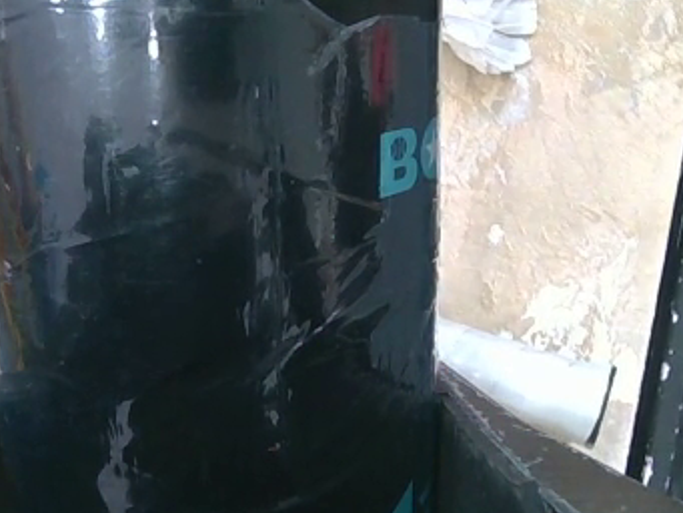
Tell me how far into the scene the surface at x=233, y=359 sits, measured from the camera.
9 centimetres

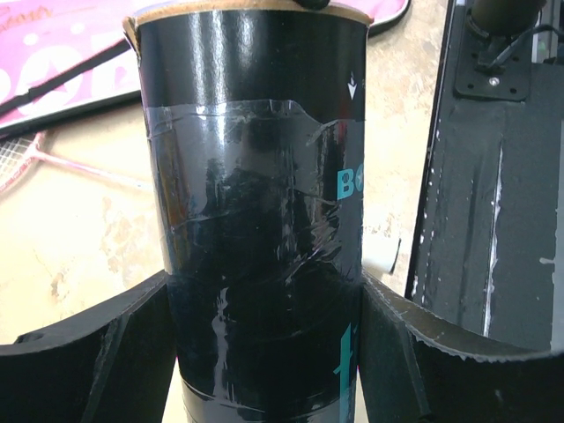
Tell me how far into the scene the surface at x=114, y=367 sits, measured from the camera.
8 centimetres

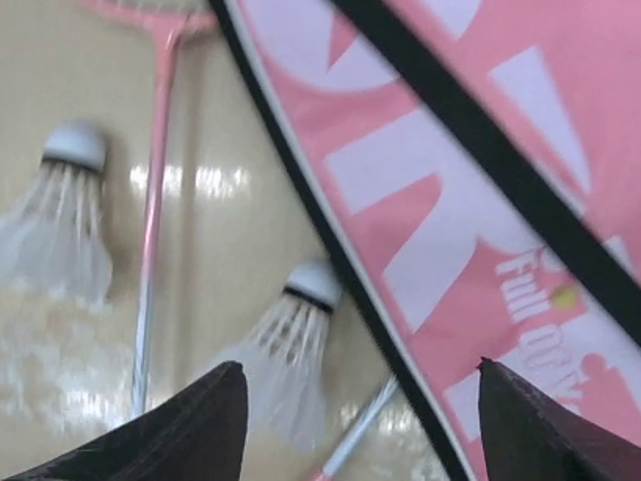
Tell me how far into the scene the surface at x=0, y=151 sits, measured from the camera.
33 centimetres

